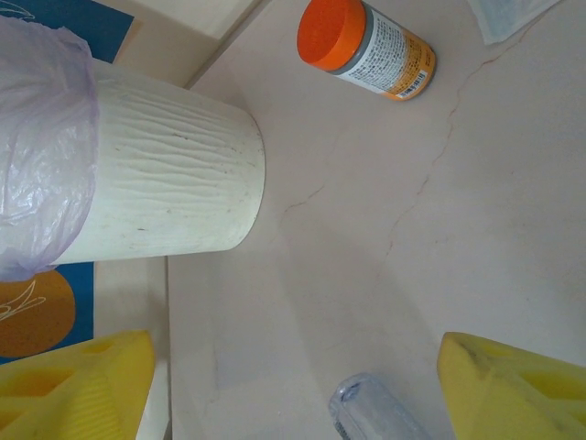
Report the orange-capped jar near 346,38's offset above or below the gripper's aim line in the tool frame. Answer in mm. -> up: 73 mm
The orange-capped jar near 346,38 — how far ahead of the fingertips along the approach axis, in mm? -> 195 mm
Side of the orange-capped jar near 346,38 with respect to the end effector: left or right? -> right
